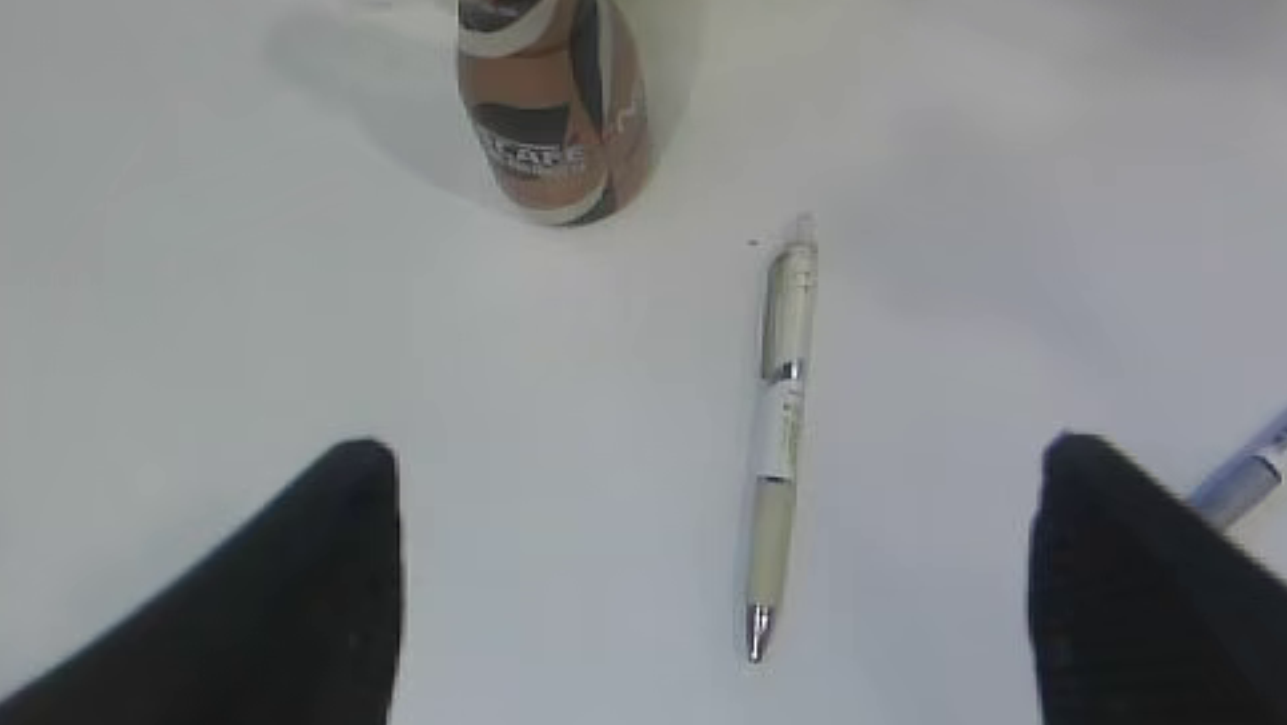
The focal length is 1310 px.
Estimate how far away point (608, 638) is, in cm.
40.5
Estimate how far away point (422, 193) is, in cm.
47.6
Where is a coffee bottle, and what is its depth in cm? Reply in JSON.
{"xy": [550, 75], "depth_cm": 38.3}
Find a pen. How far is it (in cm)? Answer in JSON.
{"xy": [787, 321], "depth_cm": 44.0}
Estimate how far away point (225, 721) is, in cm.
8.1
